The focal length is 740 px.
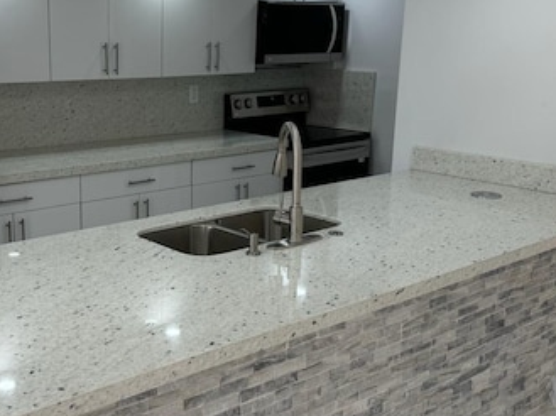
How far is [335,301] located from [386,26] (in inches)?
141

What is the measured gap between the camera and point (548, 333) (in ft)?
11.1

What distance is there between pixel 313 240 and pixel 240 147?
85.5 inches

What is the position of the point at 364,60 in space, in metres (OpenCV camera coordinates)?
(0.60, -1.05, 5.33)

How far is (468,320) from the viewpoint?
114 inches

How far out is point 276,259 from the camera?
2.28 metres

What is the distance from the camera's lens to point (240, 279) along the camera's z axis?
2082 millimetres

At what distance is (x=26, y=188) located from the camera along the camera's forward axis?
3.58 meters

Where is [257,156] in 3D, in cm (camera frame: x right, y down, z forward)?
(-13, -33, 471)

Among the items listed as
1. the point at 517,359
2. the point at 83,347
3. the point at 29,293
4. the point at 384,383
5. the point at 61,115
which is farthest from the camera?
the point at 61,115

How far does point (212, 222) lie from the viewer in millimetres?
2683

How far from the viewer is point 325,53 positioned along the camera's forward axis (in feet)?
17.0

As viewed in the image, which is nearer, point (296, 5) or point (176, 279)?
point (176, 279)

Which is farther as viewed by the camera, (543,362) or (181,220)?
(543,362)

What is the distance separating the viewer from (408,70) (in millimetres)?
3737

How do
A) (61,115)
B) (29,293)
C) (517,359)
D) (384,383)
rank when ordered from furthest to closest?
(61,115) → (517,359) → (384,383) → (29,293)

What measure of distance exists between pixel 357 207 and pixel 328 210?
5.5 inches

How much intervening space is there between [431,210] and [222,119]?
8.33ft

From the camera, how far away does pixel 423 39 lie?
366 cm

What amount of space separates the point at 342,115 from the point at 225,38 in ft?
4.00

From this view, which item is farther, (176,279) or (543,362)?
(543,362)

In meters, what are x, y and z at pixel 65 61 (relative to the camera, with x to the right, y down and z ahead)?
(-1.16, -0.80, 3.91)

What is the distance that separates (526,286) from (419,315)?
74cm
